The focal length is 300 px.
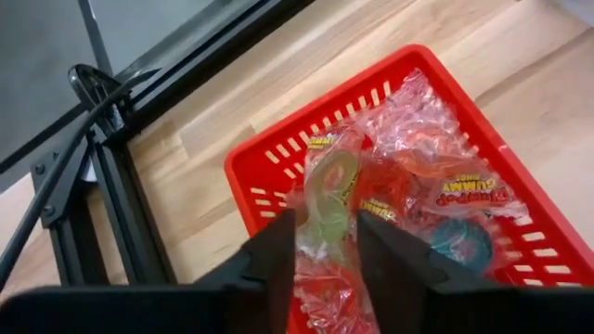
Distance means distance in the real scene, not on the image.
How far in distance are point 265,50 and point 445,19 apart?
12.7 cm

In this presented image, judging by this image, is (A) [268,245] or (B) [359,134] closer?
(A) [268,245]

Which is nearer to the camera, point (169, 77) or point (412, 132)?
point (412, 132)

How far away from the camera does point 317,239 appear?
0.132 meters

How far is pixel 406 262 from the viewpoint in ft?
0.221

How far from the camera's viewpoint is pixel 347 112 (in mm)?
154

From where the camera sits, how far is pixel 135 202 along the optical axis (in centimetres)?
22.1

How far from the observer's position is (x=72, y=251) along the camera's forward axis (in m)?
0.221

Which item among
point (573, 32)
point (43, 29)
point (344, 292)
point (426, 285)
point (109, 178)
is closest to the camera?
point (426, 285)

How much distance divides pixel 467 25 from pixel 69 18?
2.261 meters

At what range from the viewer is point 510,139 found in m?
0.169

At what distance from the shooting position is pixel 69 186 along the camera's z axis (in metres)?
0.230

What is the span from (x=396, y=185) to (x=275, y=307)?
0.085 m

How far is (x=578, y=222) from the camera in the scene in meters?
0.151

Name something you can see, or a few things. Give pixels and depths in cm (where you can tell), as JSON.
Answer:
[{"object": "bin", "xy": [251, 172], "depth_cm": 16.1}, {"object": "green ring sweet", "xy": [329, 186]}]

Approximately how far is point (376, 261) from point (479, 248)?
6.0 cm

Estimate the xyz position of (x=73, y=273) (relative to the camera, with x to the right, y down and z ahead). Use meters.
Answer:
(-0.164, 0.075, 0.217)

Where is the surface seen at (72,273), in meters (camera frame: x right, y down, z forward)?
(-0.165, 0.075, 0.217)
